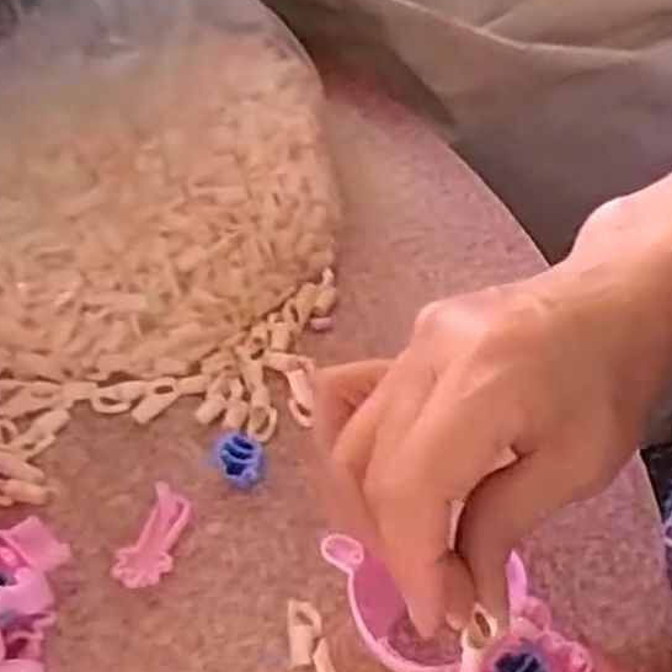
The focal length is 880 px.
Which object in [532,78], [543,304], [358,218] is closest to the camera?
[543,304]

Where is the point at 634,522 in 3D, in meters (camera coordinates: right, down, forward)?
(0.114, 0.071, 0.320)

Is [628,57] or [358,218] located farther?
[628,57]

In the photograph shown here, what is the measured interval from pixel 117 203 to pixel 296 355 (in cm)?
10.5

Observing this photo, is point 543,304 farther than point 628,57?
No

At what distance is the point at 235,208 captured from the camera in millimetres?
417

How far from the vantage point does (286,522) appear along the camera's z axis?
0.336m

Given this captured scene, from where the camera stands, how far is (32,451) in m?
0.371

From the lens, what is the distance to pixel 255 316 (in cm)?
40.1

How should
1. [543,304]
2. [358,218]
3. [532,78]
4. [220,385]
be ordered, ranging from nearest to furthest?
[543,304] → [220,385] → [358,218] → [532,78]

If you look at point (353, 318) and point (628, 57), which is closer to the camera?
point (353, 318)

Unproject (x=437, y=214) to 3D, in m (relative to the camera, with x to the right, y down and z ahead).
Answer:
(0.052, -0.060, 0.457)

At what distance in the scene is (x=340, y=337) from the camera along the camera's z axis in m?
0.401

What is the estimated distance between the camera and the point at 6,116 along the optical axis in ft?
1.351

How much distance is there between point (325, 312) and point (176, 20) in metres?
0.148

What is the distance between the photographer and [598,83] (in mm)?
516

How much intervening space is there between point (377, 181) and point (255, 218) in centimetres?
8.9

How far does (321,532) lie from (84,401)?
0.120 metres

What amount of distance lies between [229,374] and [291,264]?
0.065 metres

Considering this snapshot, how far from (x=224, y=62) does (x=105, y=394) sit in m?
0.176

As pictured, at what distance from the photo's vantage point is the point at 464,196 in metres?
0.462

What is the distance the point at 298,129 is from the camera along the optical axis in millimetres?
445

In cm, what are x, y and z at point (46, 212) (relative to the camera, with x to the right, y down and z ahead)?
(-11.9, -4.9, 40.5)
